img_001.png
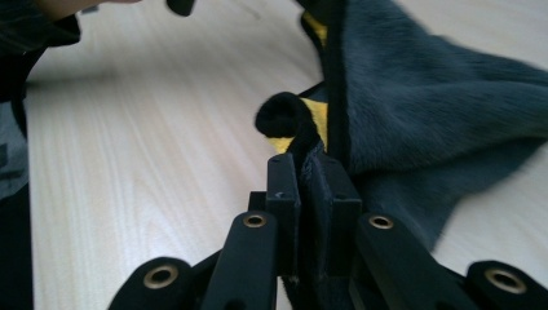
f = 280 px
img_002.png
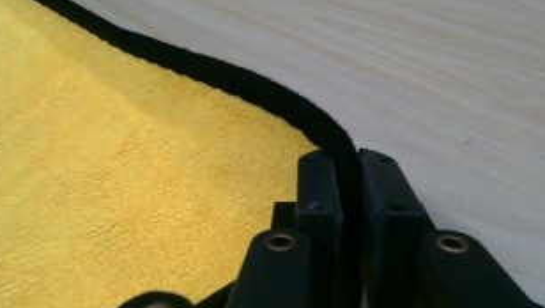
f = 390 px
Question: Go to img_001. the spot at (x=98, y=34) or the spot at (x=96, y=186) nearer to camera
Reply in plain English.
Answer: The spot at (x=96, y=186), it seems.

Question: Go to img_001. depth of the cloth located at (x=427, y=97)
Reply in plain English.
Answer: About 16.9 centimeters from the camera.

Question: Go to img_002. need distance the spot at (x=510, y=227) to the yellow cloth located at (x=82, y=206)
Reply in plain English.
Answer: Around 16.3 centimeters.

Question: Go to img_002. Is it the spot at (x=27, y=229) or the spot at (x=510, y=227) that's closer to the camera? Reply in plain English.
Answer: the spot at (x=510, y=227)

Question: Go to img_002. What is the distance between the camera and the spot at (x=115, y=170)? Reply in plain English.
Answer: Looks like 16.7 centimeters.

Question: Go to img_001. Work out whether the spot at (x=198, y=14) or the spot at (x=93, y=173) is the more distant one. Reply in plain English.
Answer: I think the spot at (x=198, y=14).

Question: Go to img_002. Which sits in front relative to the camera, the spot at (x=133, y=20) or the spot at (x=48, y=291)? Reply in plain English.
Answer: The spot at (x=48, y=291) is the nearer one.

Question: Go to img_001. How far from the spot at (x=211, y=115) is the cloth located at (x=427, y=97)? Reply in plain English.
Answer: roughly 16.2 centimeters

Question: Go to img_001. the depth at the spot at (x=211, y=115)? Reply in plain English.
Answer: Around 24.0 centimeters.

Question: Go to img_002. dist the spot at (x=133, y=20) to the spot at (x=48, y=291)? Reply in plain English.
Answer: ~16.0 centimeters

